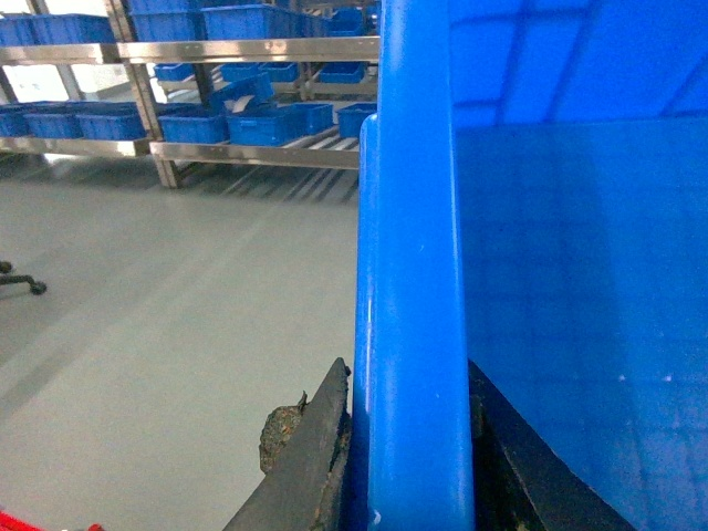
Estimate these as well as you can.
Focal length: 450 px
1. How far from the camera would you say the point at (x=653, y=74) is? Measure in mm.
240 mm
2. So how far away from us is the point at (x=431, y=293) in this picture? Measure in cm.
7.8 cm
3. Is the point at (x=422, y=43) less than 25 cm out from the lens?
yes
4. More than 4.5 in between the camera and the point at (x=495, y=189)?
yes
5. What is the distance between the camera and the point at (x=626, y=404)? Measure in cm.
21.7 cm
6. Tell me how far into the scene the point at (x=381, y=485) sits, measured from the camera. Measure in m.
0.067 m
